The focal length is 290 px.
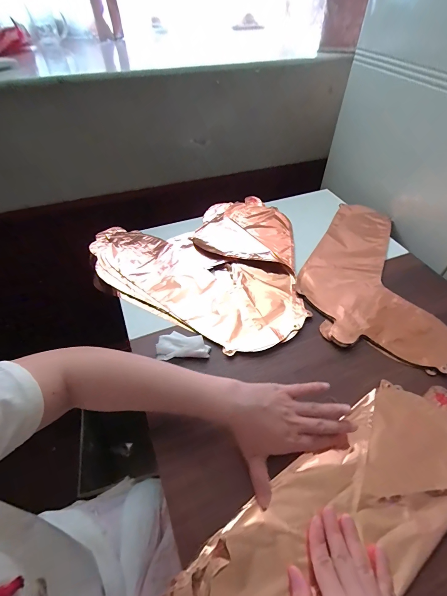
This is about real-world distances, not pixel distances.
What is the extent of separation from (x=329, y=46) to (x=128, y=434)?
4.684 feet

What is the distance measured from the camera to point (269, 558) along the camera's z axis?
0.926 feet

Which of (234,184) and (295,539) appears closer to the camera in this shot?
(295,539)

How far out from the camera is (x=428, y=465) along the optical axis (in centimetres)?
33.4

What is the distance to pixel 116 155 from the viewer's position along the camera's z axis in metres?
0.787

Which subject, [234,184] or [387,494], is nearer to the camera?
[387,494]

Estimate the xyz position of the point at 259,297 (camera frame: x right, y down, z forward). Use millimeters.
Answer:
(64, 0, 507)

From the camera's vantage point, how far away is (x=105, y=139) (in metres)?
0.680

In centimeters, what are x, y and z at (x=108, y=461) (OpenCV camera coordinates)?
(-40.6, 57.8, 102.9)

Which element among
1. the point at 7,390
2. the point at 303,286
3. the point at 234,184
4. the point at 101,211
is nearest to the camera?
the point at 7,390

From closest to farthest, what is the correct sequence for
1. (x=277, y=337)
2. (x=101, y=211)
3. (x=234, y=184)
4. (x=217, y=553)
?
(x=217, y=553)
(x=277, y=337)
(x=101, y=211)
(x=234, y=184)

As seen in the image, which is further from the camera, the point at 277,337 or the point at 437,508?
the point at 277,337

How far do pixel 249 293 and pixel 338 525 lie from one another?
0.332 metres

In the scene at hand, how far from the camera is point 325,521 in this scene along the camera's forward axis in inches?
11.72

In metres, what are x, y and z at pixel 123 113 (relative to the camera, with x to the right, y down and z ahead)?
(-0.231, -0.427, 0.673)

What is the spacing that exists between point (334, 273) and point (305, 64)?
26.78 inches

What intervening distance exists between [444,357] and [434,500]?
0.199m

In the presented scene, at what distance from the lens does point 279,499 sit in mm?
317

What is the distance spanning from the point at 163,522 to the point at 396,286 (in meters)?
0.552

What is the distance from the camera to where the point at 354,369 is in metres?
0.422

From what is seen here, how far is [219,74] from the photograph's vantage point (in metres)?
0.751

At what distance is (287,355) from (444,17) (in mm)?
1234

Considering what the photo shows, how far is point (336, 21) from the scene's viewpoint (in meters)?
0.846
